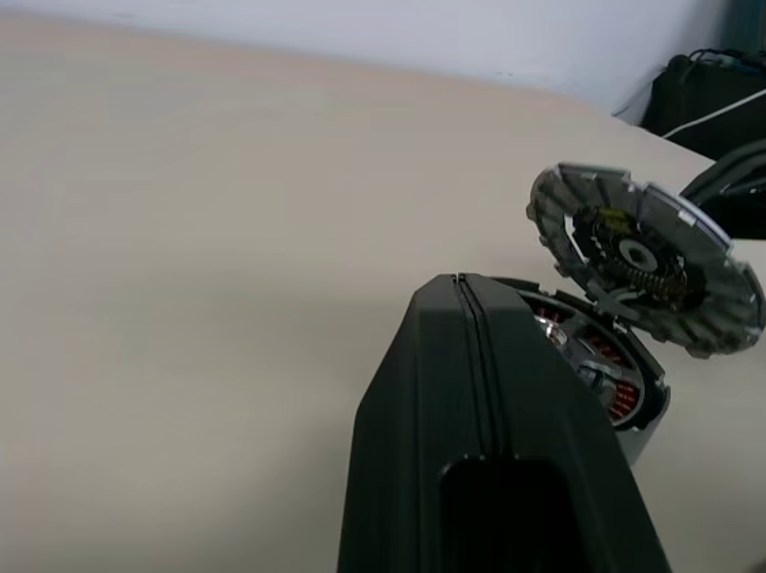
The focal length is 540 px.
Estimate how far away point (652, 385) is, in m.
0.172
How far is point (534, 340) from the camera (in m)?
0.071
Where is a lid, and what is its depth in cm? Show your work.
Location: (646, 253)
Edge pixels: (530, 199), (765, 317)
Span in pixels = √((765 − 530)² + (317 − 199)²) = 263 px
Real span ≈ 7.1 cm
Distance = focal length × real span / span in pixels = 540 × 7.1 / 263 = 14.6 cm
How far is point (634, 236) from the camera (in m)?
0.143
